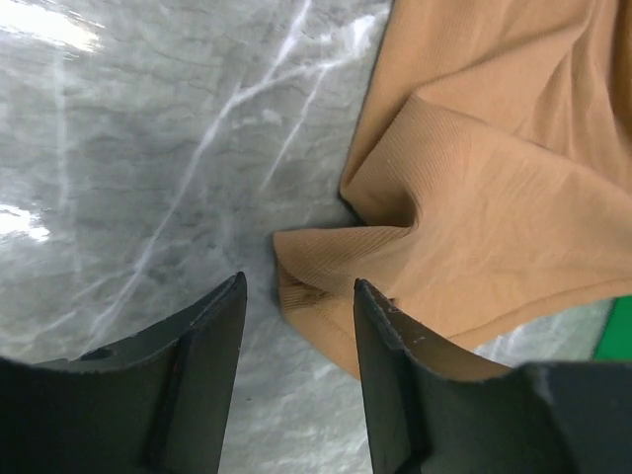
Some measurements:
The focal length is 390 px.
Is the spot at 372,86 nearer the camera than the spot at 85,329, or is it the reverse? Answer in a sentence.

Of the spot at 372,86 and the spot at 85,329, the camera is closer to the spot at 85,329.

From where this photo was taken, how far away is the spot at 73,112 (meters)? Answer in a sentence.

The distance from the camera to the spot at 73,112 is 0.125 m.

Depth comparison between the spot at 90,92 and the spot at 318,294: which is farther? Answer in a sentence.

When the spot at 90,92 and the spot at 318,294 are compared by camera distance, the farther is the spot at 318,294.

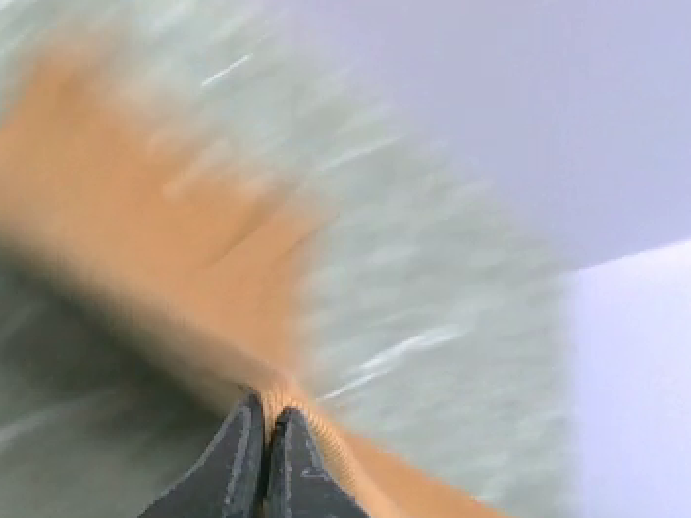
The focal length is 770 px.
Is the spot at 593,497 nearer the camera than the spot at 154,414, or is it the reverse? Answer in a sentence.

Of the spot at 593,497 and the spot at 154,414, the camera is closer to the spot at 154,414.

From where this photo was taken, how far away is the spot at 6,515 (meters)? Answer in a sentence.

The distance from the camera to the spot at 6,515 is 0.421 m.

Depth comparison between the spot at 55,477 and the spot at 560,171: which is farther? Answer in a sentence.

When the spot at 55,477 and the spot at 560,171 are compared by camera distance, the farther is the spot at 560,171.

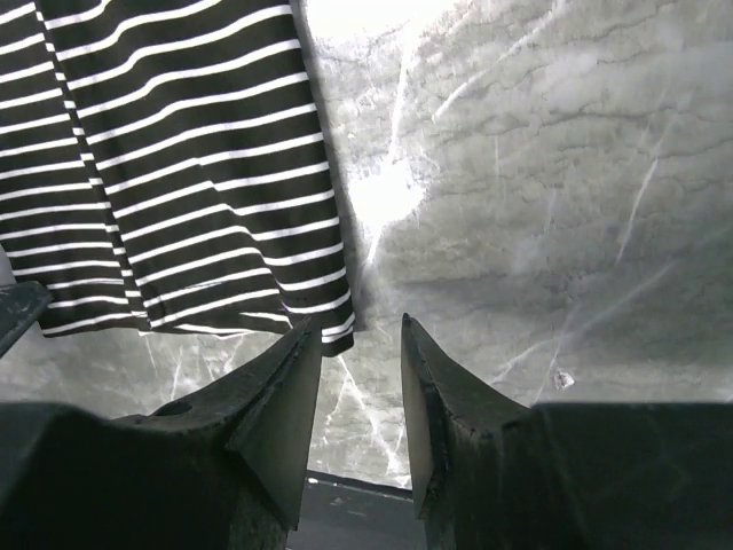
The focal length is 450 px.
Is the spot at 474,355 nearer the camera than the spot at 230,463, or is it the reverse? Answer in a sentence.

Of the spot at 474,355 and the spot at 230,463, the camera is closer to the spot at 230,463.

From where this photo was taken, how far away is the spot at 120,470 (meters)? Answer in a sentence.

The distance from the camera to the spot at 120,470 is 0.042 m.

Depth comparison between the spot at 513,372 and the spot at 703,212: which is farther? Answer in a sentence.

When the spot at 513,372 and the spot at 703,212 are compared by camera distance, the farther is the spot at 513,372.

